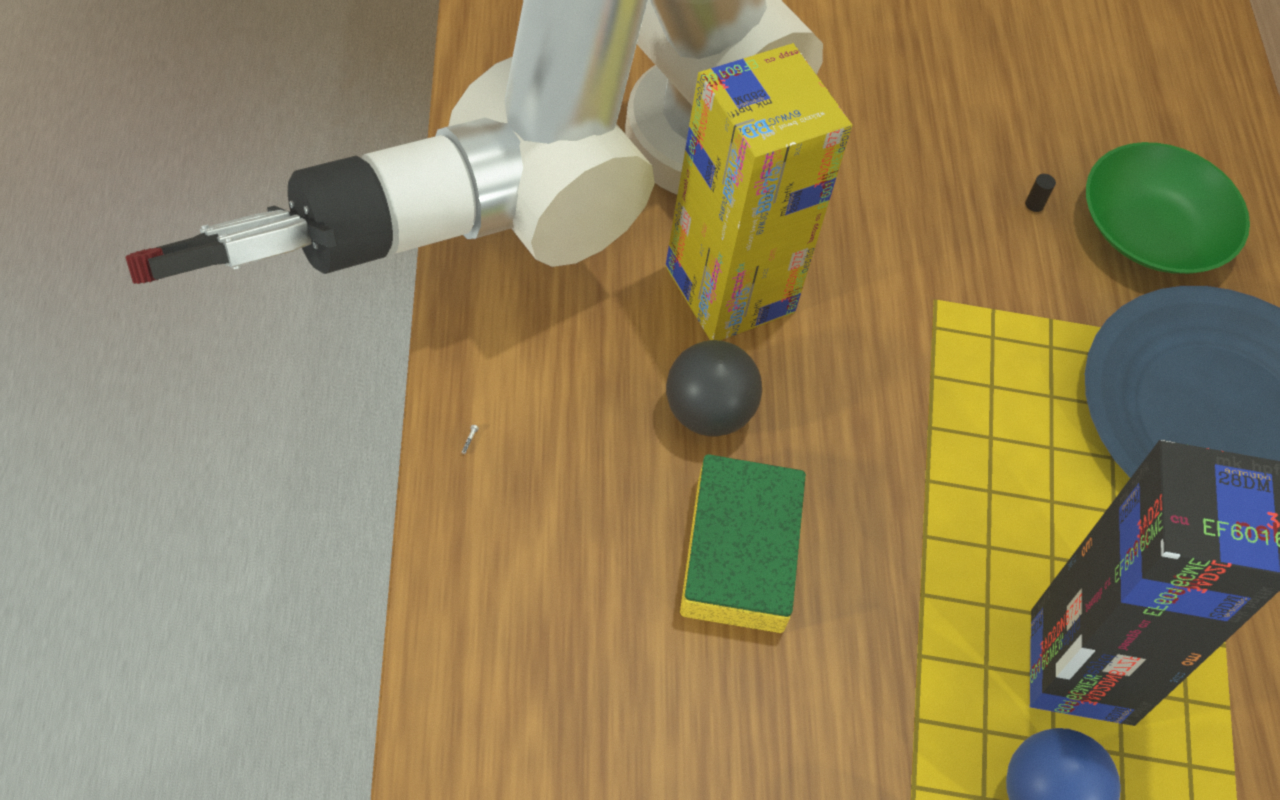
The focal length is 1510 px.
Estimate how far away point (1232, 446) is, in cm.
109.1
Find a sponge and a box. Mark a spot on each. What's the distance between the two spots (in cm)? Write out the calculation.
Sponge: at (744, 544), depth ≈ 98.3 cm
Box: at (754, 189), depth ≈ 95.9 cm
Difference across the image ≈ 22.8 cm
Depth difference = 98.3 - 95.9 = 2.4 cm
Total distance = sqrt(difference across the image^2 + depth difference^2) = sqrt(22.8^2 + 2.4^2) = 22.9 cm
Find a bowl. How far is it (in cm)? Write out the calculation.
Location: (1167, 208)
Edges: (1091, 171), (1242, 246)
Size in pixels = sqrt((1242 - 1091)^2 + (246 - 171)^2) = 169 px
Actual size ≈ 12.9 cm
Distance from the camera = focal length * actual size / size in pixels = 1510 * 12.9 / 169 = 115.3 cm
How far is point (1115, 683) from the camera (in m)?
0.92
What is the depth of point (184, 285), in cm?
201.8
